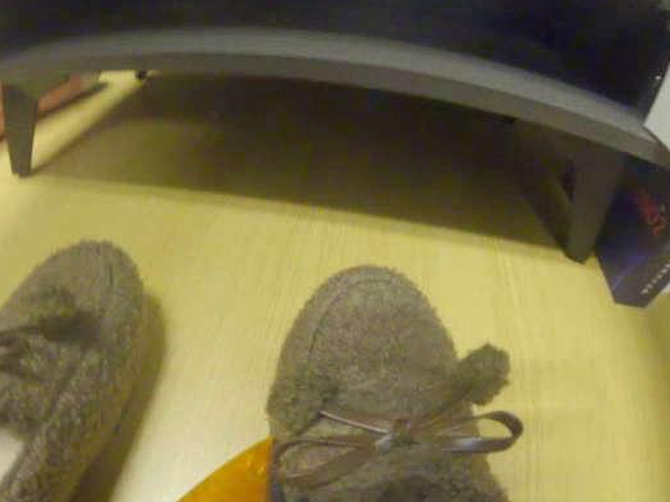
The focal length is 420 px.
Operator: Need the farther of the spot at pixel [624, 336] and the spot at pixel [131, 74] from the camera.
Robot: The spot at pixel [131, 74] sits farther back.
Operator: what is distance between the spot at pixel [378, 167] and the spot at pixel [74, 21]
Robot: About 310 millimetres, straight-line.
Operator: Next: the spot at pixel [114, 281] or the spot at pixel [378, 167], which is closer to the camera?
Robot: the spot at pixel [114, 281]
